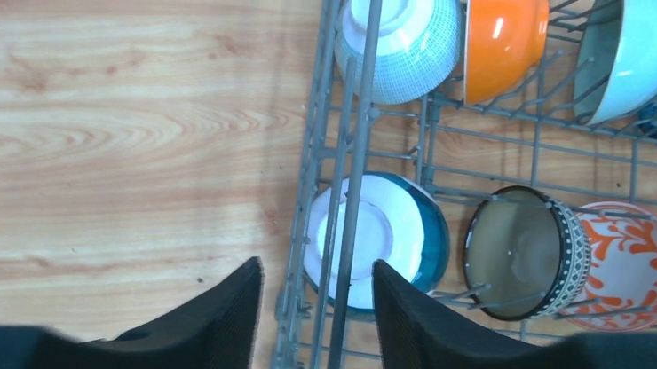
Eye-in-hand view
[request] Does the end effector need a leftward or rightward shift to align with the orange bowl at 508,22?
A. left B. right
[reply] B.
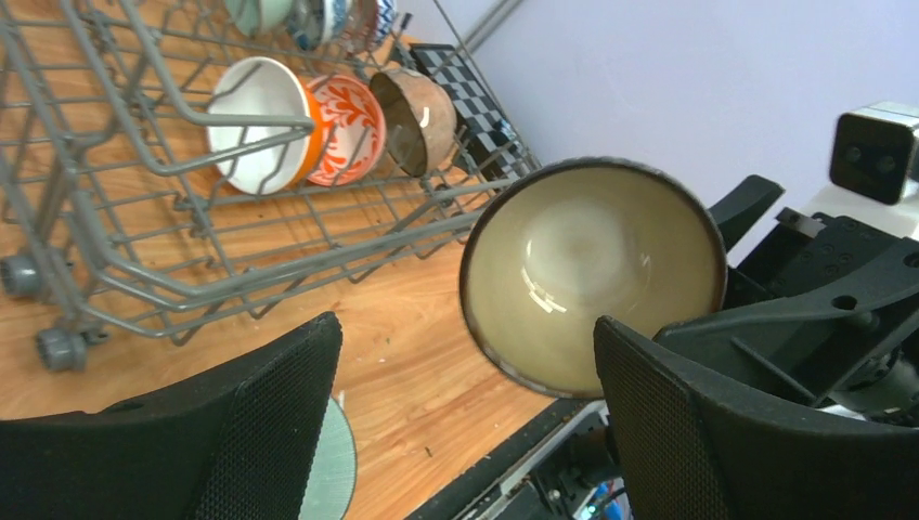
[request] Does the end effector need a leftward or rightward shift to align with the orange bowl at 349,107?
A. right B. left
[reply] B.
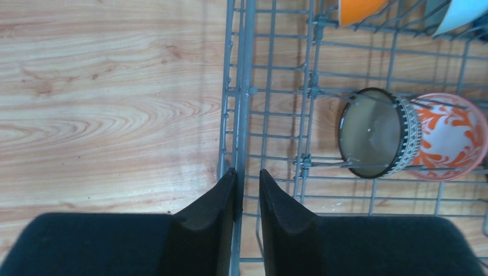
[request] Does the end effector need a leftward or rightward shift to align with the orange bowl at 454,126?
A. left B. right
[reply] B.
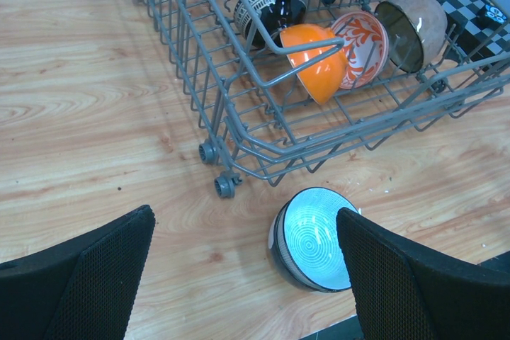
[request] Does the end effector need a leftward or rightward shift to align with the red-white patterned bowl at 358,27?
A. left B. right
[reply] B.
